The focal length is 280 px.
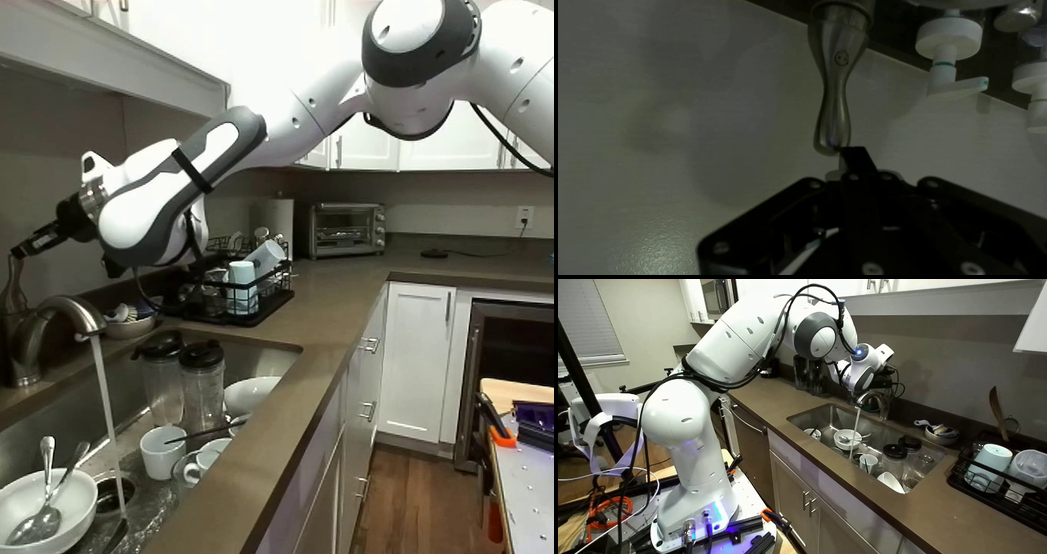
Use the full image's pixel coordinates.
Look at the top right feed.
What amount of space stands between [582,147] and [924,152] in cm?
39.8

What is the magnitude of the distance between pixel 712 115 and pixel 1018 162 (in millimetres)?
459

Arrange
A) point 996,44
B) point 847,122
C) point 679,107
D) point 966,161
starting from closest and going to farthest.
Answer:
point 847,122 < point 679,107 < point 996,44 < point 966,161

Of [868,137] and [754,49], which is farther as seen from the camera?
[868,137]

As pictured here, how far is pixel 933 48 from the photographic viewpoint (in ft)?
0.934

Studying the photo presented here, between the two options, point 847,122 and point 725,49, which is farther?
point 725,49

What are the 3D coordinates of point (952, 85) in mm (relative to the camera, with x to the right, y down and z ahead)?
(134, -48, 254)

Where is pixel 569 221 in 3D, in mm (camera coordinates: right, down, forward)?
(-228, 80, 271)

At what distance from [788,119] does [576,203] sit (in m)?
0.226

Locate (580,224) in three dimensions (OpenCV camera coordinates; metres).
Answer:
(-0.219, 0.084, 0.275)

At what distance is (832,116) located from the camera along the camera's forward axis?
7.51 inches

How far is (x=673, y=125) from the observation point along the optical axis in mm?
294

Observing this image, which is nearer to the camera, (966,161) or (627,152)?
(627,152)

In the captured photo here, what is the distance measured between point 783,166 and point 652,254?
0.548 feet

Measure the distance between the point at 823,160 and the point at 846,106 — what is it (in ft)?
0.524

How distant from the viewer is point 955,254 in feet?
0.243

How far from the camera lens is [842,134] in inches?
7.33

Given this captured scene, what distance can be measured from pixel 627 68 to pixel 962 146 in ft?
1.416

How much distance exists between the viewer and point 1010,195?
443 millimetres

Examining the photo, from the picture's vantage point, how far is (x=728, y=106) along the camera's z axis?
30.8 centimetres

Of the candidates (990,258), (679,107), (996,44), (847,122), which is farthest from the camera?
(996,44)

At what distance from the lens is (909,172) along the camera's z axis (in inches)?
15.25

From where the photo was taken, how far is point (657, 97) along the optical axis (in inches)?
11.30
